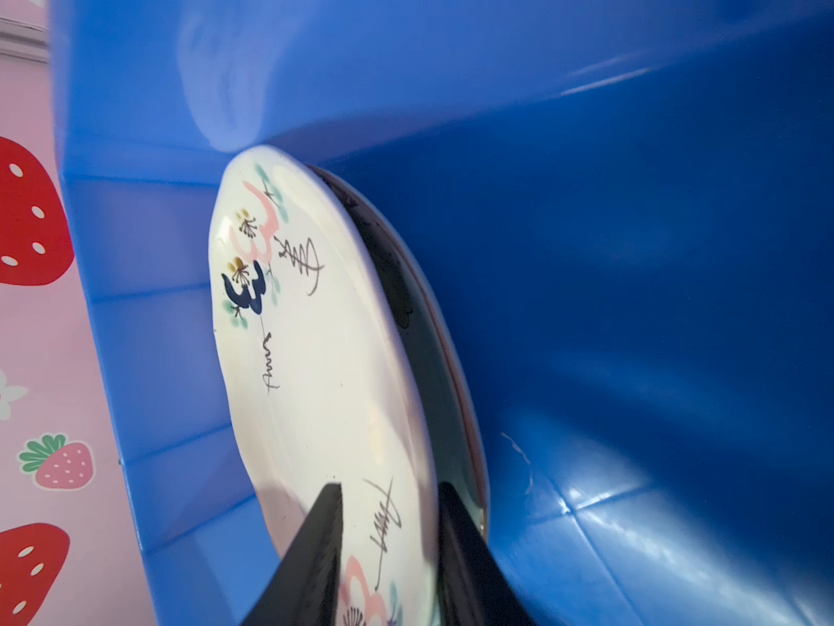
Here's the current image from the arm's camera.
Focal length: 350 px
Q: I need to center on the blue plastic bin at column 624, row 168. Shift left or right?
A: Right.
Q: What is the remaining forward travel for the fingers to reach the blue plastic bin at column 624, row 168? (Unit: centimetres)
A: 2.0 centimetres.
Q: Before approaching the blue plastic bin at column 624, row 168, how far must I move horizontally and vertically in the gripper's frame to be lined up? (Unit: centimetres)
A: 5.4 centimetres to the right; 7.8 centimetres up.
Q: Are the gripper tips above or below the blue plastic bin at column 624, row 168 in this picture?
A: Below.
